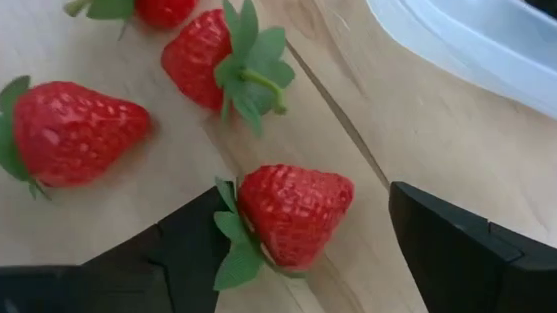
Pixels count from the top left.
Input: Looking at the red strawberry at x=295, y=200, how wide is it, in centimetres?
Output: 2.9 cm
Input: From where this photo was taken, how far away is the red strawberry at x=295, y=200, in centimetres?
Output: 8.7 cm
